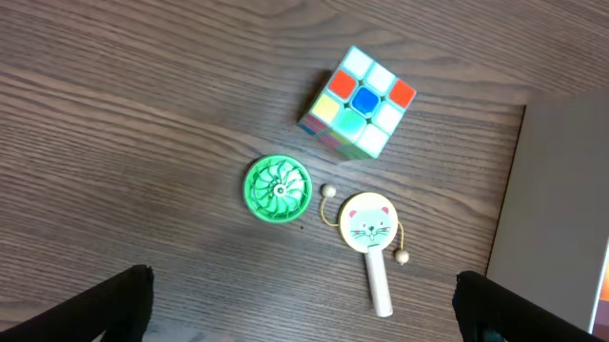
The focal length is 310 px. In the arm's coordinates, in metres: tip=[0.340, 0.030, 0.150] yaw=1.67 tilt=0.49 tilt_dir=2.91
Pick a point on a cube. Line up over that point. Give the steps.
Cube: pixel (352, 119)
Spot straight below the gripper: (272, 218)
Gap right in the picture: about 0.050 m
Gap up in the picture: about 0.070 m
Picture right, in the arm's axes = (cos(yaw), sin(yaw)) = (cos(1.67), sin(1.67)) = (-0.099, 0.995)
Picture up, in the arm's axes = (-sin(yaw), cos(yaw)) = (-0.995, -0.099)
Move = gap right * picture right + gap up * picture up = 0.050 * (-0.099, 0.995) + 0.070 * (-0.995, -0.099) = (-0.075, 0.043) m
New position = tip + move = (0.340, 0.030) + (-0.075, 0.043) = (0.265, 0.073) m
Distance to move = sqrt((-0.075)^2 + 0.043^2) = 0.086 m
Lined up to begin with (within 0.02 m)? 0.086 >= 0.02, so no
